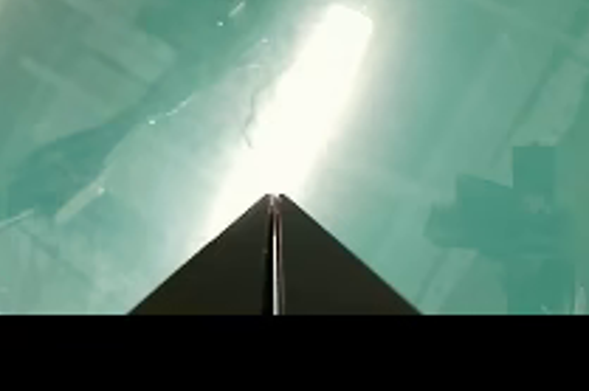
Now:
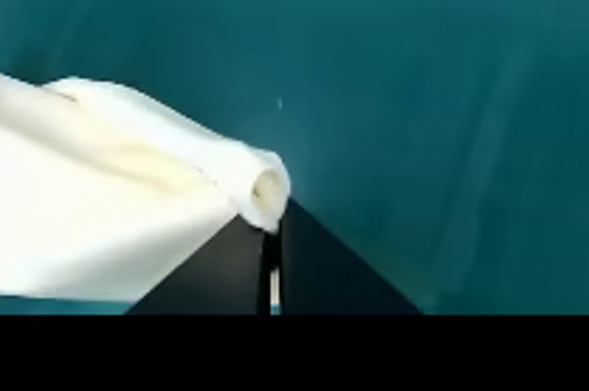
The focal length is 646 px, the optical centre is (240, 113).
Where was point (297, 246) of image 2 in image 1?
on the gripper
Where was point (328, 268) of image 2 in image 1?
on the gripper
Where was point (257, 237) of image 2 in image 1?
on the gripper
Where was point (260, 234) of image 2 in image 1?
on the gripper
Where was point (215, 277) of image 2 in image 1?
on the gripper
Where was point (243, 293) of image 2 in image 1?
on the gripper
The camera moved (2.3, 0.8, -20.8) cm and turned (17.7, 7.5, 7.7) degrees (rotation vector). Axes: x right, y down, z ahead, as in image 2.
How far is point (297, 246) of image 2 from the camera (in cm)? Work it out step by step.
In image 1: it moves with the camera, so can't triangulate
Estimated depth ≈ 13.2 cm
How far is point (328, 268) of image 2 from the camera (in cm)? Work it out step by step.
In image 1: it moves with the camera, so can't triangulate
Estimated depth ≈ 12.1 cm
